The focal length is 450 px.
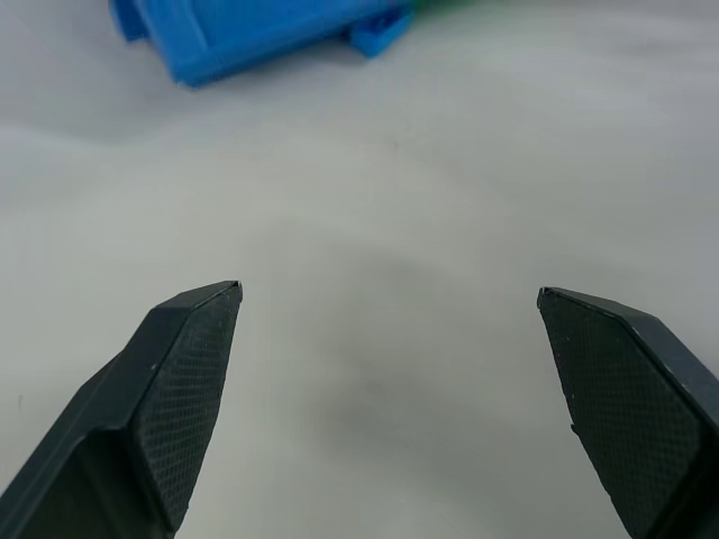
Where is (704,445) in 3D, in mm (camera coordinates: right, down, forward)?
(44, 22, 55)

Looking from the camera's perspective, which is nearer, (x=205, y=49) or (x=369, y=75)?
(x=205, y=49)

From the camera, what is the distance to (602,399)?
75mm

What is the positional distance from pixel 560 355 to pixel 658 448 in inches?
1.19

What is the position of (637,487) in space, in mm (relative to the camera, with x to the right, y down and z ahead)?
(42, 33, 66)

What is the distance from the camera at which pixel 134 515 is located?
6.1 cm

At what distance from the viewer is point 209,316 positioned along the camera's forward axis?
80mm

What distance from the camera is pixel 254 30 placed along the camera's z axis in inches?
6.58

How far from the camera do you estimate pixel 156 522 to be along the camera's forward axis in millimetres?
64

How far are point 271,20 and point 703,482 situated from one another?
184mm

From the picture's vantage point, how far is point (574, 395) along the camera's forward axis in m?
0.085

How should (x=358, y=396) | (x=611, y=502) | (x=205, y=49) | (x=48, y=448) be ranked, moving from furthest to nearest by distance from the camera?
(x=205, y=49), (x=358, y=396), (x=611, y=502), (x=48, y=448)

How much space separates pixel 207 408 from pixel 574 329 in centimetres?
7.0

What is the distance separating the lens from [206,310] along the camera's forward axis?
0.260 feet

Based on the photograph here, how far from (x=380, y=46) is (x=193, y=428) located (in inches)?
7.45

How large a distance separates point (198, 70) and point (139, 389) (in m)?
0.144

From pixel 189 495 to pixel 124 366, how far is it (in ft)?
0.080

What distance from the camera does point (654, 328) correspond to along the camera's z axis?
0.232ft

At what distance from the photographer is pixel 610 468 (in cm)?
7.2

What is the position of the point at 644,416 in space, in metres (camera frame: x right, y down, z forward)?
(0.043, 0.022, 0.065)

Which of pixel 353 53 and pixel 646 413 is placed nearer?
pixel 646 413

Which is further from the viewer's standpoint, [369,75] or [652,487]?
[369,75]

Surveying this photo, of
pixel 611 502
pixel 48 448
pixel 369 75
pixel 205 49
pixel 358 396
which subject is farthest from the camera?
pixel 369 75
